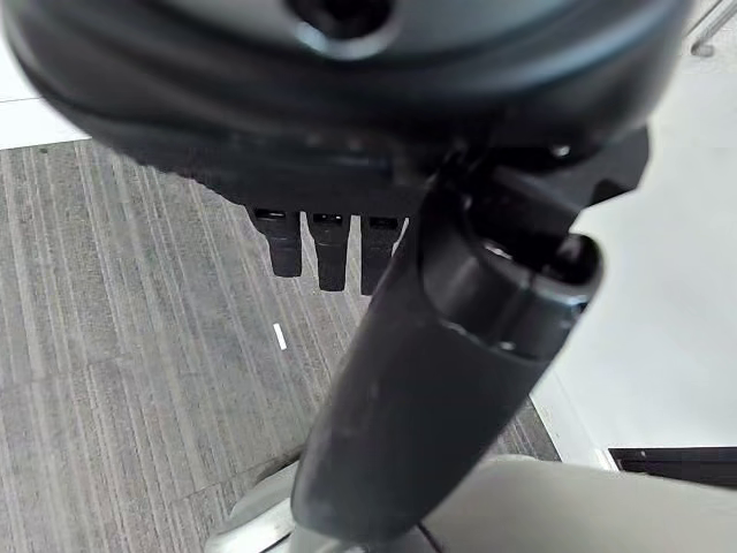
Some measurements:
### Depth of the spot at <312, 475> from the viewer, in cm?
~8.9 cm

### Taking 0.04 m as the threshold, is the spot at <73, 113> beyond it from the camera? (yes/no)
yes

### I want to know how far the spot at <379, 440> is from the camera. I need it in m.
~0.072 m

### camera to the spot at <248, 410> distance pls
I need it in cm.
~54.4 cm

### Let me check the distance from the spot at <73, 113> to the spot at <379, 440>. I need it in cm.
~7.9 cm

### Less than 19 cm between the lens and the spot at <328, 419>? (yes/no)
yes

